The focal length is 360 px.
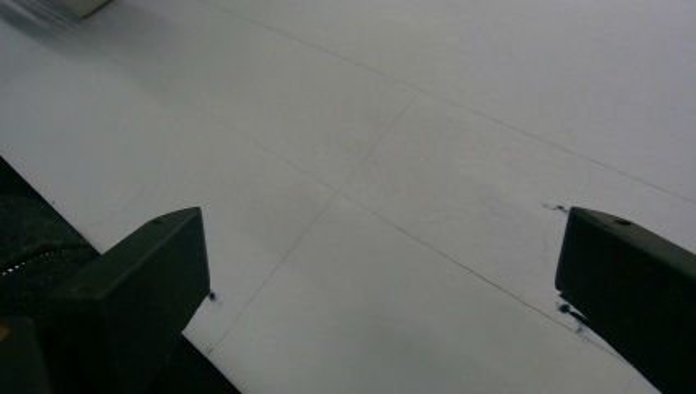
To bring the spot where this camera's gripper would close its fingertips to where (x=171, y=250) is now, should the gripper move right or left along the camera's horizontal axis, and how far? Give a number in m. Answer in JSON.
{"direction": "left", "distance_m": 0.045}

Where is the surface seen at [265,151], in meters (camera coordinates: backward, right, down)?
(-0.228, -0.052, -0.030)

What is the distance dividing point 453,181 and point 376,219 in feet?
0.162

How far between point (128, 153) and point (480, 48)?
25.4 cm

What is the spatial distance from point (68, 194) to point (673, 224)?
1.146 ft

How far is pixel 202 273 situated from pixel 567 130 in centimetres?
21.4

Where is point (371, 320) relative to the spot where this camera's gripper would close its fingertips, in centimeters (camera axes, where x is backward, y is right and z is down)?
(-5.9, 0.3, 5.1)

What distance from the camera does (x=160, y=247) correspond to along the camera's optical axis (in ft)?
0.230

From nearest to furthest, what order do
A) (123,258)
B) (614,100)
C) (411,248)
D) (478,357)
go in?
1. (123,258)
2. (478,357)
3. (411,248)
4. (614,100)

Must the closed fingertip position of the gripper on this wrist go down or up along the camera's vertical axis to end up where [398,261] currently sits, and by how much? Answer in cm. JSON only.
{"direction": "down", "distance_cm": 2.5}

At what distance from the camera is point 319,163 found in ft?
0.718

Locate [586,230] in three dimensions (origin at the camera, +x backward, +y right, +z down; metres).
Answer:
(-0.082, 0.055, 0.008)

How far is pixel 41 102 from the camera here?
0.279m

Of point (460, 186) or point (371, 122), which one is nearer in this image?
point (460, 186)

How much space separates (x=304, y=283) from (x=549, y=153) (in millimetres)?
156

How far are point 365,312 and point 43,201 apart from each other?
8.94 inches

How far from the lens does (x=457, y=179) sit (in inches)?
7.96

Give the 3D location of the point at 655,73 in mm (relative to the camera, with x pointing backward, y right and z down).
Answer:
(-221, 194, -78)

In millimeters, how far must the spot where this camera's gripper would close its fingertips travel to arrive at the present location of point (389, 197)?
92

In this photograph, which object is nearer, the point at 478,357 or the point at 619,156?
the point at 478,357

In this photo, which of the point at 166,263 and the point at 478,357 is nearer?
the point at 166,263

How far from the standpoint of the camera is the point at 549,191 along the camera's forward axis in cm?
19.2

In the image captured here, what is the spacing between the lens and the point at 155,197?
0.730ft

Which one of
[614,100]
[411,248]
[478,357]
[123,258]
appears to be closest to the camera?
[123,258]

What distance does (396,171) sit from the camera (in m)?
0.210

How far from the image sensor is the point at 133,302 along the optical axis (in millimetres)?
63

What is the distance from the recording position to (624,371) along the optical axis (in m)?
0.149
